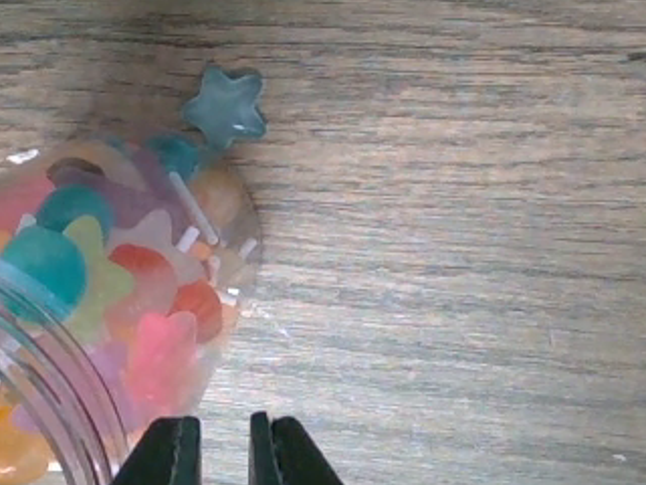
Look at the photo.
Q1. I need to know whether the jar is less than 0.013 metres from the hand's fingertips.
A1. no

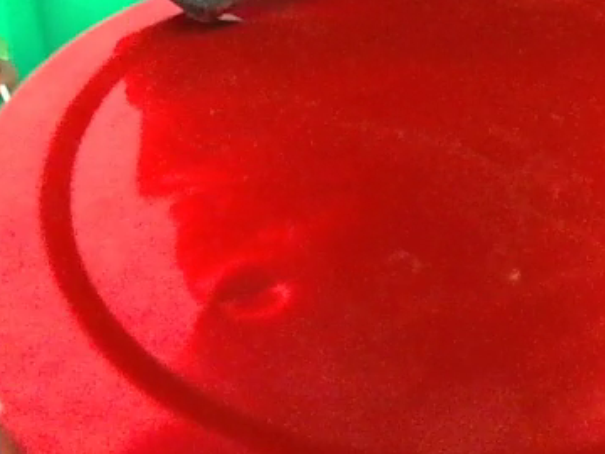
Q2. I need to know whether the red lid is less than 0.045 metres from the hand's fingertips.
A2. no

